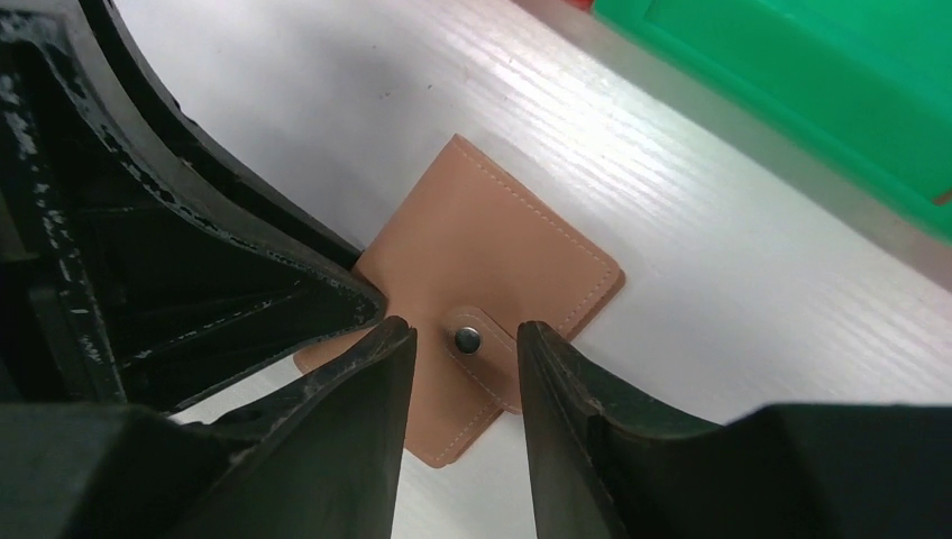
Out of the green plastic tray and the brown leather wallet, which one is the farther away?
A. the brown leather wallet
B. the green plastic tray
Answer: A. the brown leather wallet
